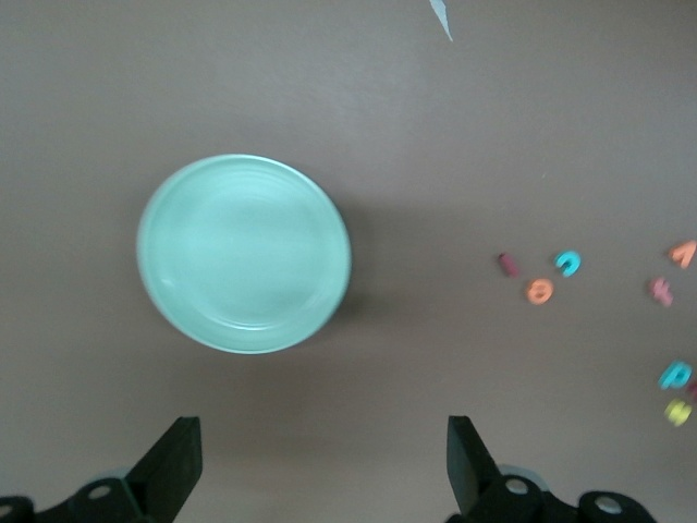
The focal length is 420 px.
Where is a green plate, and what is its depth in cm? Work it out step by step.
Location: (245, 250)
Endpoints: (137, 253), (350, 253)
Span in the image = 350 - 137 = 213 px
Physical span ≈ 20.0 cm
Distance = focal length · physical span / span in the image = 420 · 20.0 / 213 = 39.4 cm
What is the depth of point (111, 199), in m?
0.406
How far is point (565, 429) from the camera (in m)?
0.503
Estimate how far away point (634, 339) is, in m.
0.476
